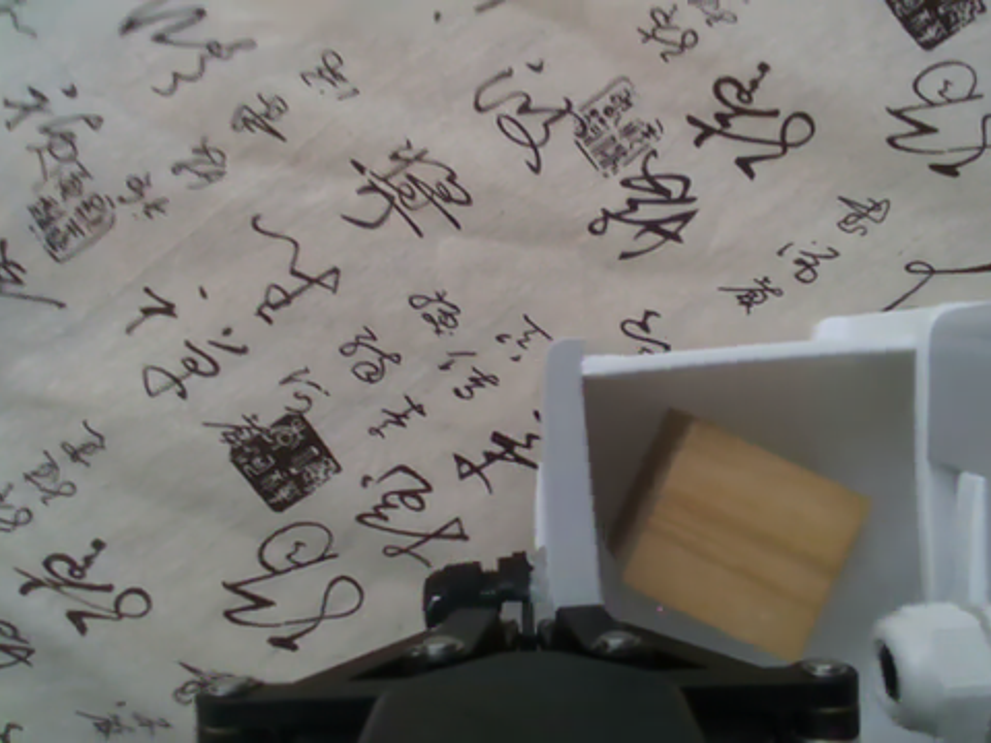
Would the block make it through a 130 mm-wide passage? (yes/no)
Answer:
yes
